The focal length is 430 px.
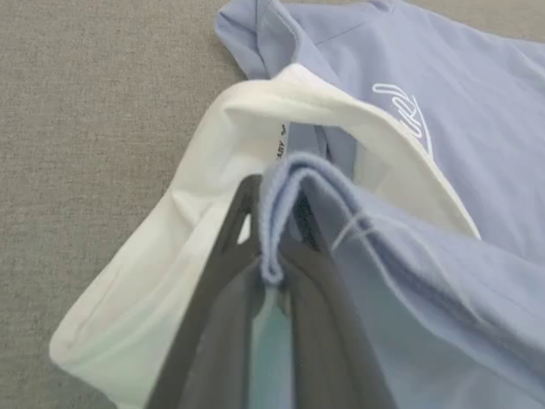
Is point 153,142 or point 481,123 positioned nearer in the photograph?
point 153,142

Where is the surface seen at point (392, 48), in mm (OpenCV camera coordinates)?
(79, -103, 274)

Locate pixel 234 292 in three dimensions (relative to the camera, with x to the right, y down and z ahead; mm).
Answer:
(-7, 15, 75)

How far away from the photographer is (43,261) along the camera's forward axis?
0.190 metres

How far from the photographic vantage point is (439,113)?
0.274 m

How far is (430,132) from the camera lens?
0.870 ft

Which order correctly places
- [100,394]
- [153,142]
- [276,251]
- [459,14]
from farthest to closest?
[459,14]
[153,142]
[100,394]
[276,251]

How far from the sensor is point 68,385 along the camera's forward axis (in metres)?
0.174

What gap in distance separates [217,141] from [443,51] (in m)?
0.210

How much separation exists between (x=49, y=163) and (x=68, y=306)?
7.5 centimetres

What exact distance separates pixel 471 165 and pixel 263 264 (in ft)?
0.715

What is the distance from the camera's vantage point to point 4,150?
0.210 m

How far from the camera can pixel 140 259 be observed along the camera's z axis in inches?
7.25

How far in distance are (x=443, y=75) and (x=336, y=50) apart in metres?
0.084

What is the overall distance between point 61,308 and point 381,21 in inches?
9.93

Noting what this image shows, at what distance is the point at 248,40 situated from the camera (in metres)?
0.258

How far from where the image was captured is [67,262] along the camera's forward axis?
19.3 cm

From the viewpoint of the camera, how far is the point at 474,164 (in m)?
0.261

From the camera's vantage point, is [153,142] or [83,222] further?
[153,142]

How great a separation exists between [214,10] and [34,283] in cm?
21.5

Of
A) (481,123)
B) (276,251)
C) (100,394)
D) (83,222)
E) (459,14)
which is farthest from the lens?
(459,14)

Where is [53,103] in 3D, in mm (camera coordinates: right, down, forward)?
(-122, -56, 227)

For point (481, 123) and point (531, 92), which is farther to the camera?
point (531, 92)
